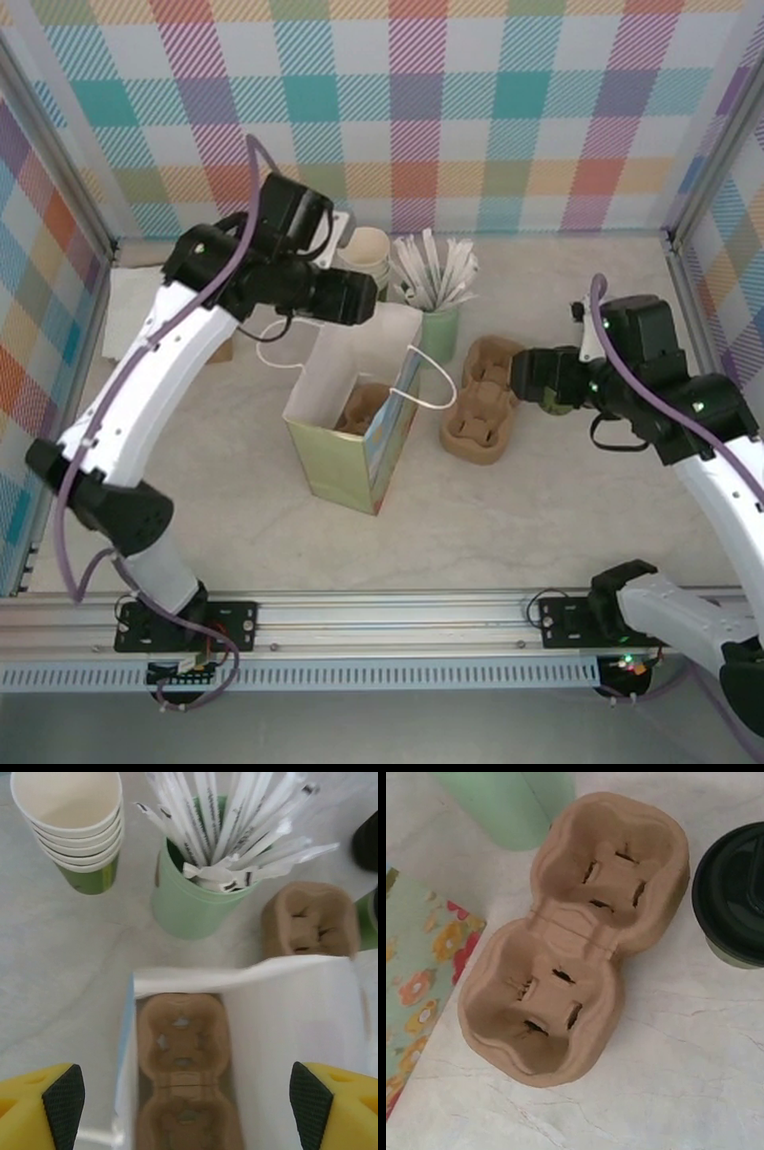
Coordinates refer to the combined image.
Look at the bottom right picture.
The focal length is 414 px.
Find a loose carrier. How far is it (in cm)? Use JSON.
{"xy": [578, 938], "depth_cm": 28.5}
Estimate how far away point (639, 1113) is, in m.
0.33
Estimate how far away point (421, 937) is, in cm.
32.6
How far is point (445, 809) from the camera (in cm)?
46.5
